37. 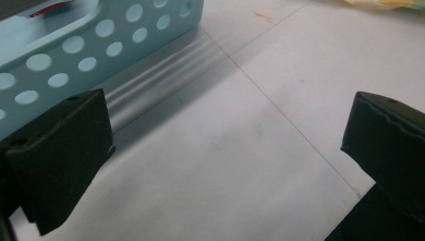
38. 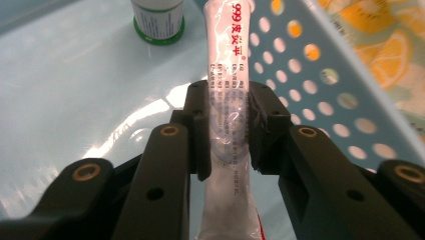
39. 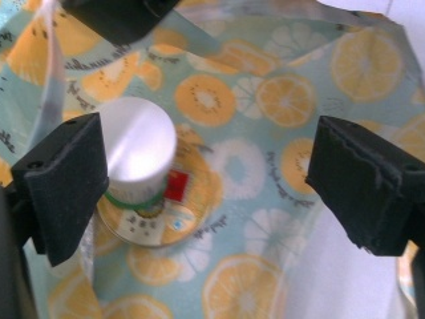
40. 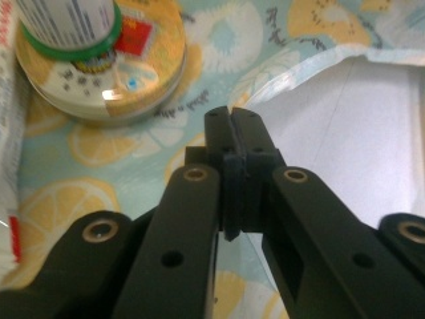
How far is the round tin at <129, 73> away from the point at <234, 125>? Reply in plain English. The straight-line distance between the round tin at <129, 73> and the point at <234, 125> is 5.0 centimeters.
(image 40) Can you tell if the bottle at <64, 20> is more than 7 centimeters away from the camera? yep
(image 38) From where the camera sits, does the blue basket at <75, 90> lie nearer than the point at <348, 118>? nope
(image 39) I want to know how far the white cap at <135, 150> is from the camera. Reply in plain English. The white cap at <135, 150> appears at a camera distance of 11.7 centimeters.
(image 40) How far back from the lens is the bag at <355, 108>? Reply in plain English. The bag at <355, 108> lies at roughly 15.8 centimeters from the camera.
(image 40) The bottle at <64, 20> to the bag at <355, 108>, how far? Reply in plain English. The estimated distance from the bag at <355, 108> to the bottle at <64, 20> is 14.4 centimeters.
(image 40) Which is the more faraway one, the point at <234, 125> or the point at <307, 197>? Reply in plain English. Ranking the point at <234, 125> and the point at <307, 197> by depth, the farther comes out as the point at <234, 125>.
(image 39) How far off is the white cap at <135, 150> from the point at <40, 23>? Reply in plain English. The distance from the point at <40, 23> to the white cap at <135, 150> is 7.6 centimeters.
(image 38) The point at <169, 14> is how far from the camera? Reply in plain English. From where the picture was taken, the point at <169, 14> is about 13.8 centimeters away.
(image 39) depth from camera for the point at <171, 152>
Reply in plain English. The point at <171, 152> has a depth from the camera of 12.0 centimeters.
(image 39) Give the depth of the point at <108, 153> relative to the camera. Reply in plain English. In camera coordinates, the point at <108, 153> has a depth of 11.5 centimeters.
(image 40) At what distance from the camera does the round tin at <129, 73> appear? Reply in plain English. In camera coordinates, the round tin at <129, 73> has a depth of 11.8 centimeters.
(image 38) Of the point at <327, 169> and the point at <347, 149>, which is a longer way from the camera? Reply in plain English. Of the point at <327, 169> and the point at <347, 149>, the more distant from the viewpoint is the point at <347, 149>.
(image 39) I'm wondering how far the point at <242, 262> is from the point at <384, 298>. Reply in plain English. As the crow flies, the point at <384, 298> to the point at <242, 262> is 9.5 centimeters.
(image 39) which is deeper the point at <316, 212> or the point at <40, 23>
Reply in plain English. Between the point at <316, 212> and the point at <40, 23>, the greater distance from the camera belongs to the point at <316, 212>.
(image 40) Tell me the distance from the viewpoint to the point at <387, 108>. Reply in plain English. From where the picture was taken, the point at <387, 108> is about 16.2 centimeters away.
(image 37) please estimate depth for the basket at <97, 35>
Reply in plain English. The basket at <97, 35> sits 10.1 centimeters from the camera.
